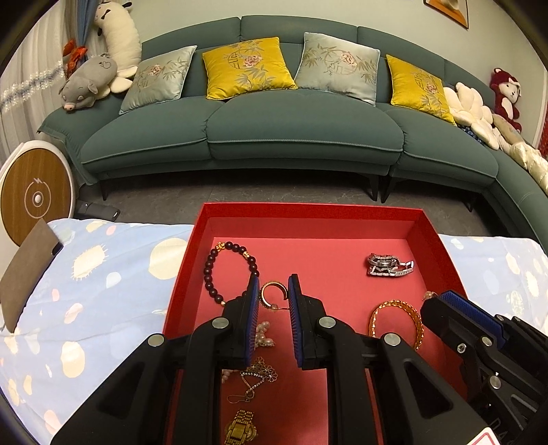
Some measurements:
Prompt: Depth reading at the spot at (264, 96)?
[A] 45.3cm
[B] 73.8cm
Response: [B] 73.8cm

Prompt: quick check: the spot at (273, 66) or the spot at (212, 264) closer to cam?
[A] the spot at (212, 264)
[B] the spot at (273, 66)
Response: [A] the spot at (212, 264)

Prompt: Give the 3D distance separating the spot at (432, 132) and the spot at (264, 96).
[A] 70.5cm
[B] 224.8cm
[C] 125.9cm
Response: [A] 70.5cm

